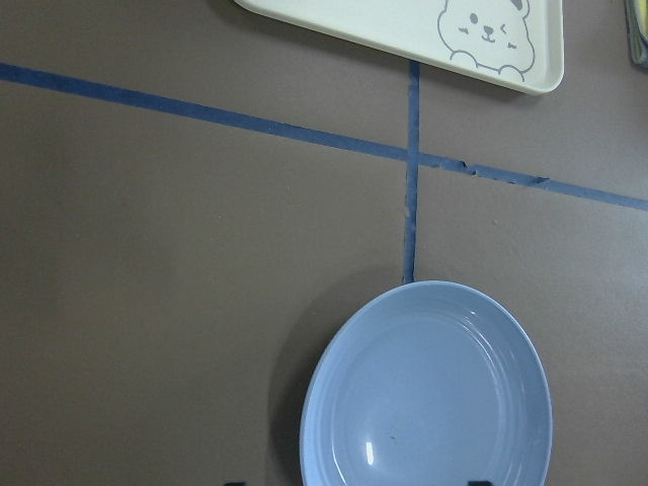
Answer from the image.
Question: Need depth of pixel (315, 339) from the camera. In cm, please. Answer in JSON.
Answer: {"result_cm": 31.8}

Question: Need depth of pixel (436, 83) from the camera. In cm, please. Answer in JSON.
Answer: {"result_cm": 38.0}

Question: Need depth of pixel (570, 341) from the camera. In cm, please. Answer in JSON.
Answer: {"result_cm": 40.5}

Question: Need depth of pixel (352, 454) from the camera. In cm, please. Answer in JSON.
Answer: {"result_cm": 31.2}

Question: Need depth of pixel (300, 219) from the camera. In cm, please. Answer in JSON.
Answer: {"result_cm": 32.3}

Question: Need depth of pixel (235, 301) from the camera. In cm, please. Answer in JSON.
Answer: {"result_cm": 30.1}

